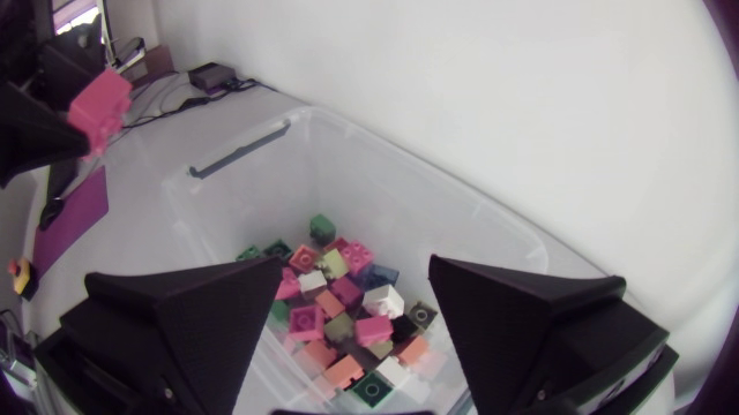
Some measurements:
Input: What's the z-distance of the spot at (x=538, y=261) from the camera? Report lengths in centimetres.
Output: Approximately 15.2cm.
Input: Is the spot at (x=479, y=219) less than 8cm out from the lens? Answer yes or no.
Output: no
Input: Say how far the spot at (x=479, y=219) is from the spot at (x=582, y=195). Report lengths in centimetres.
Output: I'd say 30.9cm.
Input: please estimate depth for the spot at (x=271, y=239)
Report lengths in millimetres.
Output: Maybe 331mm.
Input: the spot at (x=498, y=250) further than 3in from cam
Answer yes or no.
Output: yes
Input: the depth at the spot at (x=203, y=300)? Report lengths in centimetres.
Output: The depth is 5.3cm.
